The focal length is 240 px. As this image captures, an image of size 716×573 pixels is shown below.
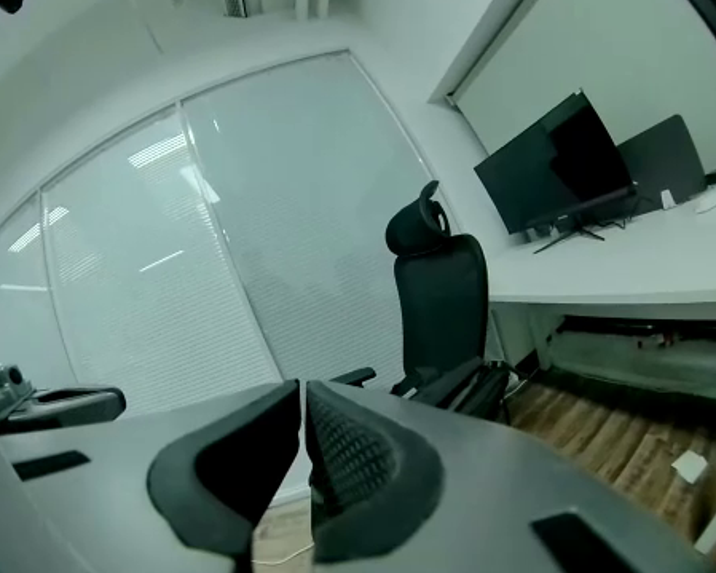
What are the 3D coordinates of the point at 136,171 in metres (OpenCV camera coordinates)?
(-1.243, -0.652, 0.909)

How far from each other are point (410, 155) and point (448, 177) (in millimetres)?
265

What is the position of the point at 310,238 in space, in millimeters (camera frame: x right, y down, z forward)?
(-234, -238, 1167)

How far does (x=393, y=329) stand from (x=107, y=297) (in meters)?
1.564

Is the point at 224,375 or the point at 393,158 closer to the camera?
the point at 224,375

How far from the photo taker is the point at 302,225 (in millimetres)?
1158

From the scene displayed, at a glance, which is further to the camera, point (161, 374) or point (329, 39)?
point (329, 39)

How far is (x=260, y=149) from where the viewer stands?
43.61 inches

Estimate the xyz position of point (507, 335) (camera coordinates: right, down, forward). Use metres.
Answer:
(0.895, 0.299, 1.387)

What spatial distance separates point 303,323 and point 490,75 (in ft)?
5.628

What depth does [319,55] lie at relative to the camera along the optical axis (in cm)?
121.1

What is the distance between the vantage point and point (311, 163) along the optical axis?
117.9 cm

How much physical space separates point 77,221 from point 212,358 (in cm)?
122.4

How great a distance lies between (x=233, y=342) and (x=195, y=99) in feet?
4.890

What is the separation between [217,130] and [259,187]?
470 millimetres

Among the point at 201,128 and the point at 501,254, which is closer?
the point at 201,128

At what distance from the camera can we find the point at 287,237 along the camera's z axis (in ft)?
3.733

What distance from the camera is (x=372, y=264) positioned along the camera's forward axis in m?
1.246

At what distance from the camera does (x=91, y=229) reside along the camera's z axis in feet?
2.720

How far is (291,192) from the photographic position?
1.147 metres

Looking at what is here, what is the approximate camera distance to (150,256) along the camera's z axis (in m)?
0.943
